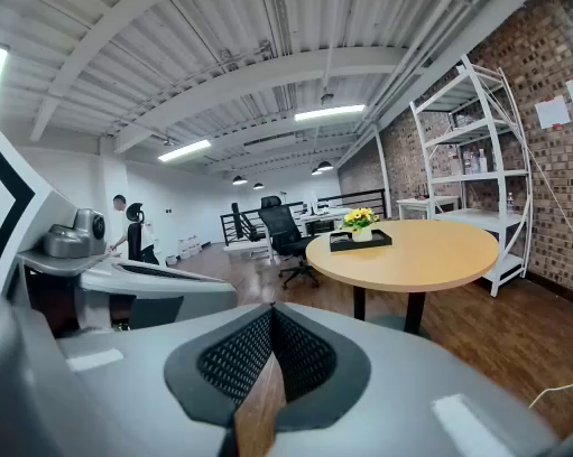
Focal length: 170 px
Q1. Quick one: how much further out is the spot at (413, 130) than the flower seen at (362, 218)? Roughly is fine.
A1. 5 ft

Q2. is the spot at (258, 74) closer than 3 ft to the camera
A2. no

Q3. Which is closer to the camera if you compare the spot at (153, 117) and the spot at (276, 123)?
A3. the spot at (153, 117)

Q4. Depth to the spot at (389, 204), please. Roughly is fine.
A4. 13 ft

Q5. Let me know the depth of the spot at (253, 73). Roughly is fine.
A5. 6 ft

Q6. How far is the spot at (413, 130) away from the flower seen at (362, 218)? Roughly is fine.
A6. 10 ft

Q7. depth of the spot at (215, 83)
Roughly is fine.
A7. 6 ft

